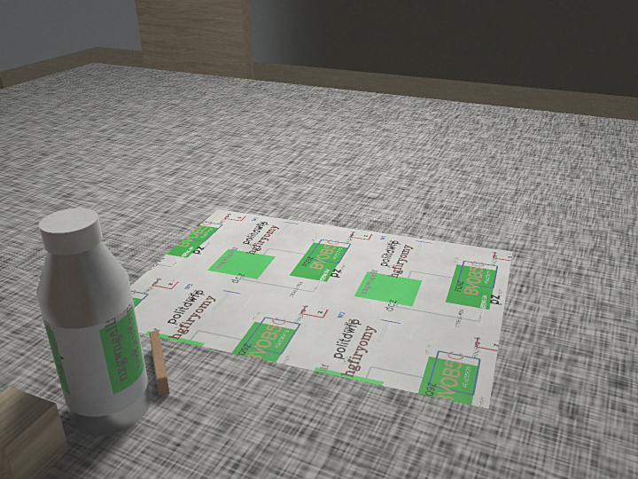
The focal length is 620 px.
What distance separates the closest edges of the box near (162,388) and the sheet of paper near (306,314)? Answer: 0.9 centimeters
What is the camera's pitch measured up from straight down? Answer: 62°
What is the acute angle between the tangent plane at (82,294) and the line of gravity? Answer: 24°
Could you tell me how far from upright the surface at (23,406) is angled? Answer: 90°
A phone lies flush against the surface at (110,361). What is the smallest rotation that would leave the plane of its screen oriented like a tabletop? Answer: 90°
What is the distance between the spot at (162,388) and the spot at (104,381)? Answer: 5.1 centimeters
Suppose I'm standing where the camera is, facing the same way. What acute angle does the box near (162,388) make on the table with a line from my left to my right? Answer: 72°
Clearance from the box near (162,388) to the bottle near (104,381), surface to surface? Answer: 0.5 centimeters
